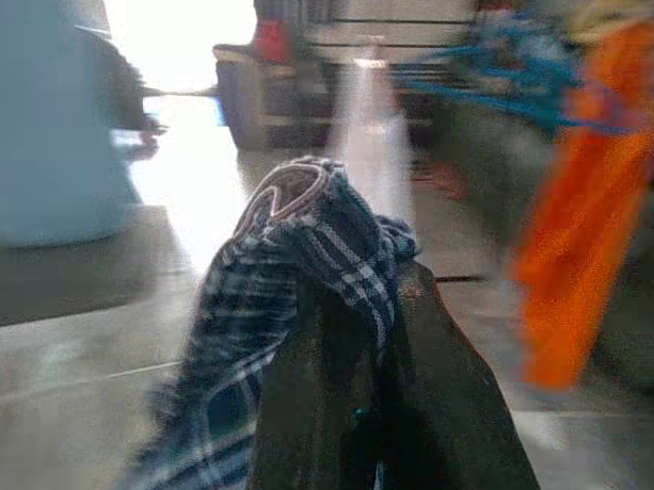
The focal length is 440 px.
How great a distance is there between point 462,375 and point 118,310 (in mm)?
628

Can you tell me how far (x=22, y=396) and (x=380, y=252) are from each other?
107.1 centimetres

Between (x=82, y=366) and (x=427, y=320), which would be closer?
(x=427, y=320)

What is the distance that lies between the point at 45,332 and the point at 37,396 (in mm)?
420

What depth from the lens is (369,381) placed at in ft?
0.201

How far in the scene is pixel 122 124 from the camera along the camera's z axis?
69.5cm

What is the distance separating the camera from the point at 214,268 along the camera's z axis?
0.338ft

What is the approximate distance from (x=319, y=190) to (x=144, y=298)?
2.008 ft

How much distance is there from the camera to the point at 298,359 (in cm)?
6.3

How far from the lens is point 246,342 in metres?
0.112

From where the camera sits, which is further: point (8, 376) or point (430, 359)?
point (8, 376)

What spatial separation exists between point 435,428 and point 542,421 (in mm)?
972

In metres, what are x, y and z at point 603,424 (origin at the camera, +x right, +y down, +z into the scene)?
(0.564, 0.367, 0.870)

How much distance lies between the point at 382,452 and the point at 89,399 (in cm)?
99.4

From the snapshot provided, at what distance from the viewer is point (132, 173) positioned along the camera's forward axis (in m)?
0.735

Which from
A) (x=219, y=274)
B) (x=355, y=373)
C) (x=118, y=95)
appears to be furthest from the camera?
(x=118, y=95)

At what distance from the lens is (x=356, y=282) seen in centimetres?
6.9

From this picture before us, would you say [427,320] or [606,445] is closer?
[427,320]

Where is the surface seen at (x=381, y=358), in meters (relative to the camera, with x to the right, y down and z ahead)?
(0.008, 0.017, 0.065)

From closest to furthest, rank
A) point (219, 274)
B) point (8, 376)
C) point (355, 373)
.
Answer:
point (355, 373)
point (219, 274)
point (8, 376)

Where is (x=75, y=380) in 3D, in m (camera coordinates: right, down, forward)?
(-0.527, 0.285, 0.913)

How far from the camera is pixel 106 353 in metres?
0.969

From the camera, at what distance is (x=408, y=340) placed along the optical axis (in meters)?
0.064
